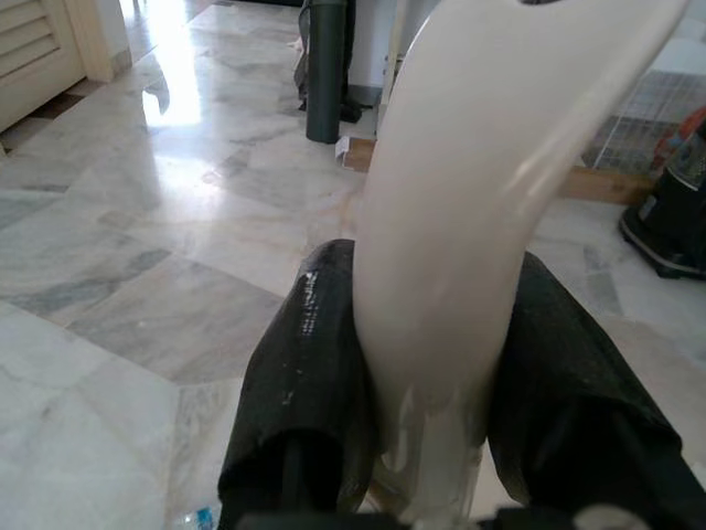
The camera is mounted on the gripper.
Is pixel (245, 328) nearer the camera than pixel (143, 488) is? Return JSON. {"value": false}
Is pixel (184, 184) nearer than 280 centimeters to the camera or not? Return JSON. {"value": true}
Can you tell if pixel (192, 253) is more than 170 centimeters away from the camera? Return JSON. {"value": false}
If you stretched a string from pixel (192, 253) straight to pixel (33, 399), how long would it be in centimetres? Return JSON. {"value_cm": 44.9}
